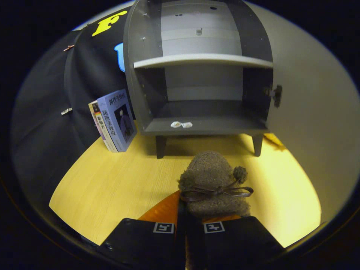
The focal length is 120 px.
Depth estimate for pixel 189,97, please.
561 millimeters
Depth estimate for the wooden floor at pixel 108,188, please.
303 millimeters
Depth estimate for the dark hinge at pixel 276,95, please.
201 millimeters
